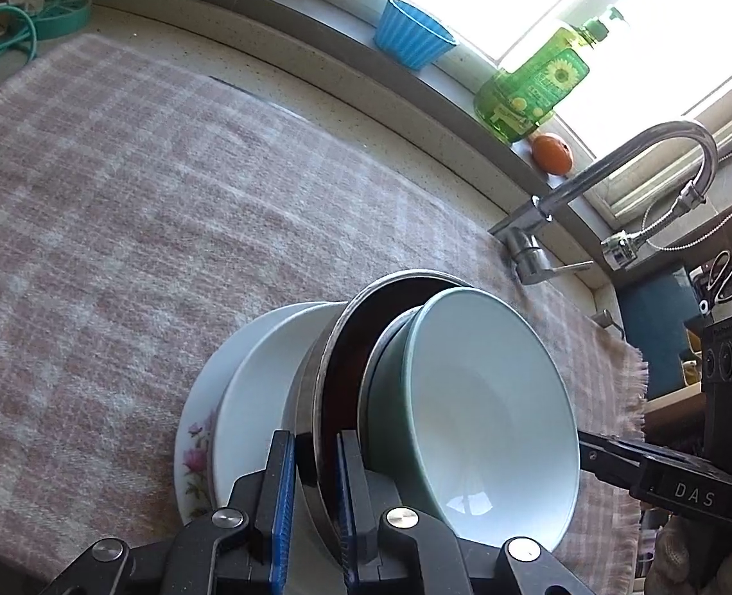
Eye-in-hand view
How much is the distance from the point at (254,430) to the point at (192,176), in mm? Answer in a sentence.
As the crow flies, the point at (254,430) to the point at (192,176) is 192 mm.
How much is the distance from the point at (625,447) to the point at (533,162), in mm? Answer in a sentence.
As the crow flies, the point at (625,447) to the point at (533,162) is 471 mm.
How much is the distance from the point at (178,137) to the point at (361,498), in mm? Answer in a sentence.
As the crow flies, the point at (178,137) to the point at (361,498) is 288 mm.
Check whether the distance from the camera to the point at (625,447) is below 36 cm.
yes
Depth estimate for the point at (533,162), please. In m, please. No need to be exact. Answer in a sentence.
Measured from the camera, the point at (533,162) is 0.54 m away.
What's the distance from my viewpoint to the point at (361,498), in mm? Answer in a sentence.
The camera sees the point at (361,498) at a depth of 84 mm.
